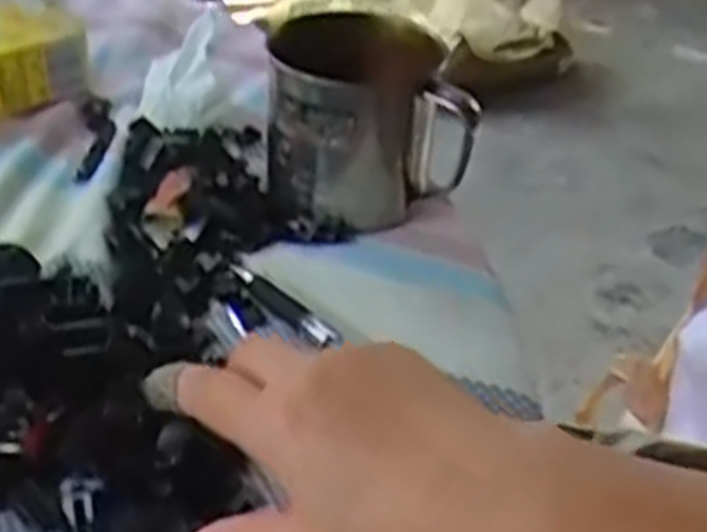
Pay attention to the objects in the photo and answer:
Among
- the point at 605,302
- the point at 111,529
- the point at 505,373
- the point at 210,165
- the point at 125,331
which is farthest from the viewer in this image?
the point at 605,302

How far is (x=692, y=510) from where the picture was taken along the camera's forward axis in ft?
1.159

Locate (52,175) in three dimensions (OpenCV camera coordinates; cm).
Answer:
(-16.9, -5.1, 60.4)

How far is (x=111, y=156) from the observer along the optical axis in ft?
1.986

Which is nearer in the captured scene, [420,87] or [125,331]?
[125,331]

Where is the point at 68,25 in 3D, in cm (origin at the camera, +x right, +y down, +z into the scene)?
(-17.4, -14.7, 65.5)

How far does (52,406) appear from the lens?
1.419ft

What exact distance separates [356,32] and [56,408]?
0.873ft

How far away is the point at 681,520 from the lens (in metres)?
0.350

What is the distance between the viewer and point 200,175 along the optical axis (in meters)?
0.592

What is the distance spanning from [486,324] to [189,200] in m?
0.174

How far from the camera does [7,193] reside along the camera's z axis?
579mm

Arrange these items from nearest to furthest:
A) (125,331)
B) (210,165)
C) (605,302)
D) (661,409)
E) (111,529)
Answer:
1. (111,529)
2. (125,331)
3. (210,165)
4. (661,409)
5. (605,302)

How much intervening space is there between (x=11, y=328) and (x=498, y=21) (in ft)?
7.049

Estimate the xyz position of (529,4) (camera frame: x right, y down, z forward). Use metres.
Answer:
(0.420, -0.625, 2.594)

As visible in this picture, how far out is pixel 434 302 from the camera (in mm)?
539

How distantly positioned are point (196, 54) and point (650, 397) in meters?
0.785

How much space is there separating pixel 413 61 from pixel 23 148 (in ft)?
0.747

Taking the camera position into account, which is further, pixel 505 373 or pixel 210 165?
pixel 210 165

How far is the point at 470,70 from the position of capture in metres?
2.340

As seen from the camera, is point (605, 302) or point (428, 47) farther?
point (605, 302)

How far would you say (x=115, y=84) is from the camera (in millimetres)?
688

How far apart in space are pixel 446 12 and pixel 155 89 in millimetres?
2144
